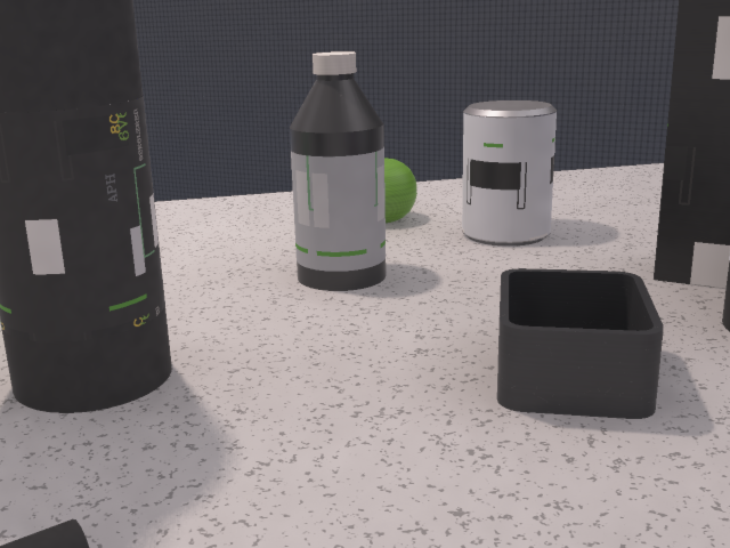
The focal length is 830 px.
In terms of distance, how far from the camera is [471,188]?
0.687 metres

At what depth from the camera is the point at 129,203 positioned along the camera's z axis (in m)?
0.412

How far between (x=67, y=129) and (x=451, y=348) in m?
0.247

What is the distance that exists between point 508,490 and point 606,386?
8.6 centimetres

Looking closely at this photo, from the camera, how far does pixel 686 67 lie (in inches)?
21.65

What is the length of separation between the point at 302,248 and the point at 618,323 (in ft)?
0.739

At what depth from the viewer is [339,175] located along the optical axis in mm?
567

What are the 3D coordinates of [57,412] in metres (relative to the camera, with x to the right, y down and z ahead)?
(-0.160, 0.072, 0.425)

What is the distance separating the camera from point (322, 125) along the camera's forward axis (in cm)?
56.0

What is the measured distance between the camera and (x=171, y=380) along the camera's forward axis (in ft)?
1.506

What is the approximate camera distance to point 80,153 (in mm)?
387

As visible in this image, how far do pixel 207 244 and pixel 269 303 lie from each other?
0.537ft

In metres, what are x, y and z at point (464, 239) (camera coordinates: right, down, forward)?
(0.085, -0.030, 0.711)

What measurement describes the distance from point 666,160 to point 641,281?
143 mm

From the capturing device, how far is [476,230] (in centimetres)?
69.3

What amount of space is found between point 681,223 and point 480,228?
16.3cm

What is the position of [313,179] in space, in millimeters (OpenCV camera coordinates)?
(-36, -65, 572)

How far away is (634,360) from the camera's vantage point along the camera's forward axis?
40.0cm
